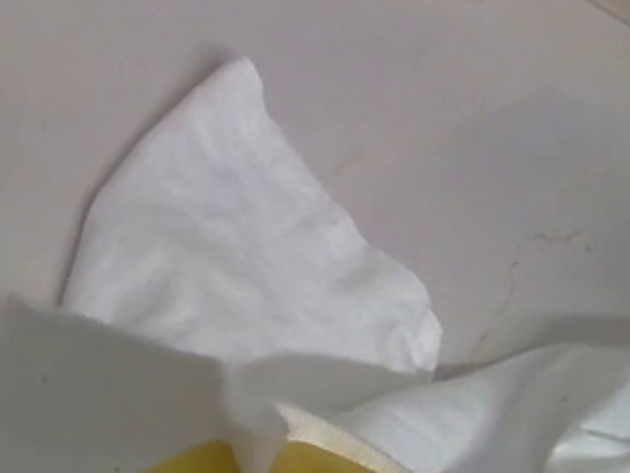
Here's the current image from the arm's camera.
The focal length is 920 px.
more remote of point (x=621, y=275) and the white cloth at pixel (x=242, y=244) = point (x=621, y=275)
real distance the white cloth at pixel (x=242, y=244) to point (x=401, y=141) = 14.4 cm
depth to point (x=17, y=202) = 34.3 cm
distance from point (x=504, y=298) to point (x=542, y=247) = 5.7 cm
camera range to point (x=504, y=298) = 50.9 cm
